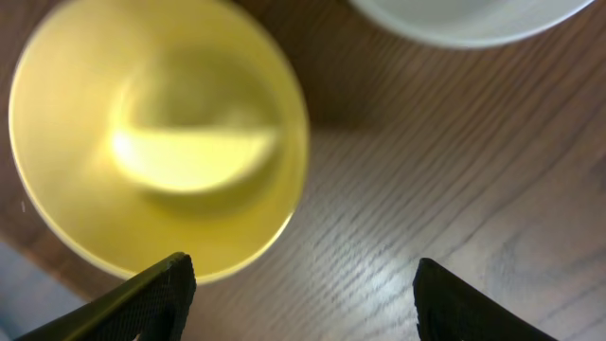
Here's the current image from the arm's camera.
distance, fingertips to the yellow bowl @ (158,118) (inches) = 4.7
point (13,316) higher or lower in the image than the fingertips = lower
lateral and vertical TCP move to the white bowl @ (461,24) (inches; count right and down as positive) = +3.1, -2.9
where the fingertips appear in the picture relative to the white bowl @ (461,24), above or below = below
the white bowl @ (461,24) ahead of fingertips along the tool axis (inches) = 3.6
